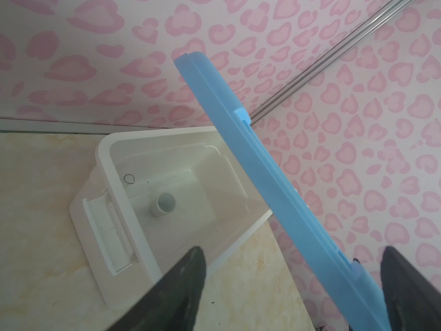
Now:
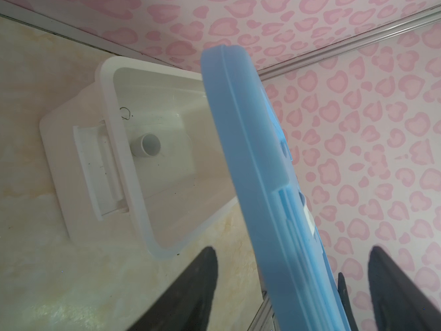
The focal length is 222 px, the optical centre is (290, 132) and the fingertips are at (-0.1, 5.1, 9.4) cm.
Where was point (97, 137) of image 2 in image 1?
[105, 204]
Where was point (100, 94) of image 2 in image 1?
[101, 167]
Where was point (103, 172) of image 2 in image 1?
[114, 233]
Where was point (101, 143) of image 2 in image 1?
[109, 208]
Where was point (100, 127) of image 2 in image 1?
[106, 195]
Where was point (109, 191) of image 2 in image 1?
[122, 248]
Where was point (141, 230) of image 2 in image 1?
[151, 275]
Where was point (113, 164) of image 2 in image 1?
[120, 223]
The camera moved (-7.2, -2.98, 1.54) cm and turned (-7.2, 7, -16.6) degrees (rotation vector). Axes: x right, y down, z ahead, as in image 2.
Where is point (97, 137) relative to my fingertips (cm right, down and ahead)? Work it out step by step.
Match in image 1: (105, 204)
Lens distortion: small
With the camera's turn undone = (105, 204) rotated by (7.2, -7, 16.6) degrees = (47, 117)
Parallax in x = 47 - 97 = -50 px
Pixels from centre = 47 - 290 = -243 px
Depth = (focal length × move right - pixels from centre × move ahead) / parallax = (222 × (-7.2) - (-243) × 1.54) / (-50) = (-1598.4 - (-374.22)) / (-50) = -1224.18 / (-50) = 24.5 cm
Right of the camera = (x - centre x) × depth / focal length = (97 - 290) × 24.5 / 222 = -21.3 cm
Down from the camera = (y - centre y) × depth / focal length = (137 - 132) × 24.5 / 222 = 0.6 cm
Offset = (right, down, depth) - fingertips = (-21.3, 0.6, 24.5) - (-0.1, 5.1, 9.4) = (-21.2, -4.5, 15.1) cm
Between the fingers? no
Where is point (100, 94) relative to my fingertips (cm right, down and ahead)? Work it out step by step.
Match in image 1: (101, 167)
Lens distortion: small
With the camera's turn undone = (101, 167) rotated by (7.2, -7, 16.6) degrees = (50, 75)
Parallax in x = 50 - 100 = -50 px
Pixels from centre = 50 - 290 = -240 px
Depth = (focal length × move right - pixels from centre × move ahead) / parallax = (222 × (-7.2) - (-240) × 1.54) / (-50) = (-1598.4 - (-369.6)) / (-50) = -1228.8 / (-50) = 24.6 cm
Right of the camera ≈ -21.0 cm
Down from the camera ≈ -4.0 cm
Offset = (right, down, depth) - fingertips = (-21.0, -4.0, 24.6) - (-0.1, 5.1, 9.4) = (-20.9, -9.1, 15.2) cm
Between the fingers? no
